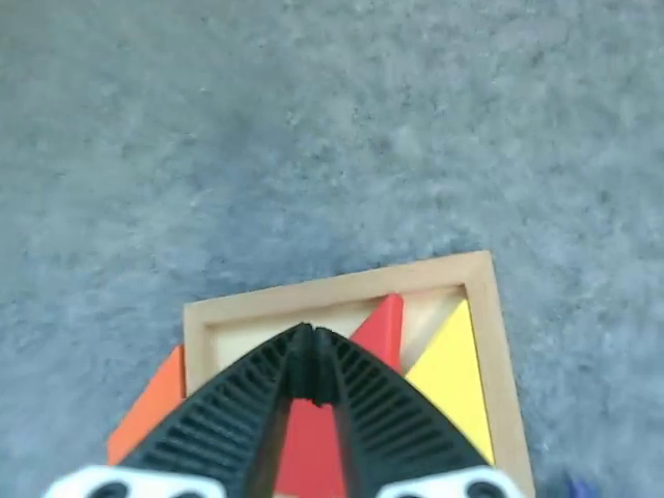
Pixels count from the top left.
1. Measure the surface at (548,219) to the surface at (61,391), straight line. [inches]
About 8.6 inches.
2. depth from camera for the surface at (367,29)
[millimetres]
Depth: 193 millimetres.
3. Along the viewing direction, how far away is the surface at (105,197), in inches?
8.8 inches.
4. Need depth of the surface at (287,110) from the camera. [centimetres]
It's 19.9 centimetres away.
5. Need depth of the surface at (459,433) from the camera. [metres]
It's roughly 0.088 metres from the lens.
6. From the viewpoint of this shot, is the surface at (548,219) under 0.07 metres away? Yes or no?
no
